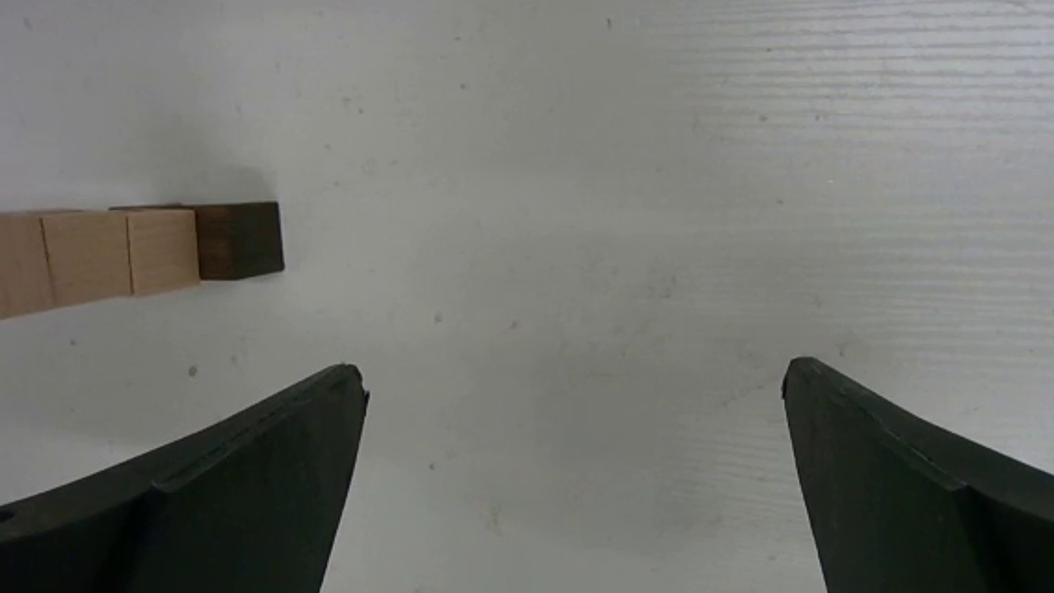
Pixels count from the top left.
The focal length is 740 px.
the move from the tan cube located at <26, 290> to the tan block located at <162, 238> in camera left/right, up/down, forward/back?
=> 0.7 inches to the right, 0.7 inches up and 1.7 inches forward.
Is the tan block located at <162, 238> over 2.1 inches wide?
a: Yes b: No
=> b: No
